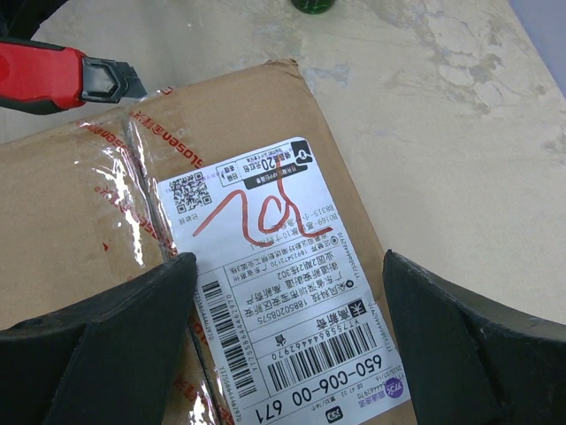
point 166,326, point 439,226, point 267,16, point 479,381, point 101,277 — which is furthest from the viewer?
point 267,16

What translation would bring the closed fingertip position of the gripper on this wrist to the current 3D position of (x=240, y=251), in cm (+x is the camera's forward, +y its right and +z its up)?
(0.6, -2.0, 0.3)

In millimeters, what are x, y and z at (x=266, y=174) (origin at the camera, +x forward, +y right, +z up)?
(165, -11, 20)

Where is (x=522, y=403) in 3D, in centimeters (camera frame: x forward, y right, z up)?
(6.4, 4.3, -3.4)

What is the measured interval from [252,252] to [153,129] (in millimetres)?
75

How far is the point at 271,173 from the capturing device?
0.543 feet

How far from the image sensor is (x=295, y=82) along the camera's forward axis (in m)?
0.178

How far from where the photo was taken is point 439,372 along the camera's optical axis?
3.72 inches

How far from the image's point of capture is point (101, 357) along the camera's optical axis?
76 mm

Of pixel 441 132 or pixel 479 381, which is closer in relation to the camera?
pixel 479 381

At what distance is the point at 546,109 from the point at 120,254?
1.572 ft

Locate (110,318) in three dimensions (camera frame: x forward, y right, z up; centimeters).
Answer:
(8.0, -4.2, -2.3)

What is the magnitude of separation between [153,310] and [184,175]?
2.91 inches

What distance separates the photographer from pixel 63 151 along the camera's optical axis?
0.158 m

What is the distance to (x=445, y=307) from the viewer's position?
0.092 meters

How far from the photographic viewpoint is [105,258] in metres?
0.149

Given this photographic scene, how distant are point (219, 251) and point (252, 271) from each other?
1.7 centimetres

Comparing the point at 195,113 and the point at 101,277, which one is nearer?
the point at 101,277

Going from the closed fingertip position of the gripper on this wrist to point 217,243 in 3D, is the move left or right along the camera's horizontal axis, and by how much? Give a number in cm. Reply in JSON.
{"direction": "left", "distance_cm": 3.1}

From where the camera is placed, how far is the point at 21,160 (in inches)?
6.16

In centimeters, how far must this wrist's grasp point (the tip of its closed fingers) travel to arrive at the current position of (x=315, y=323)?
3.1

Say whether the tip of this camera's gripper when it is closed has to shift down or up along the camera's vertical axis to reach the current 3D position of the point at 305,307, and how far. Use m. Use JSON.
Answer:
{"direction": "down", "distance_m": 0.021}

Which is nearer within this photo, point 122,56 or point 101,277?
point 101,277

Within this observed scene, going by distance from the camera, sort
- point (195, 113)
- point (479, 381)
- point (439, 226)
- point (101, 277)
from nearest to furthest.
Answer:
point (479, 381) → point (101, 277) → point (195, 113) → point (439, 226)

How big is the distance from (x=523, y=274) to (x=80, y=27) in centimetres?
55.0

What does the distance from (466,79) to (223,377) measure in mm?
423

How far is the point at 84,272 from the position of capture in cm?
14.7
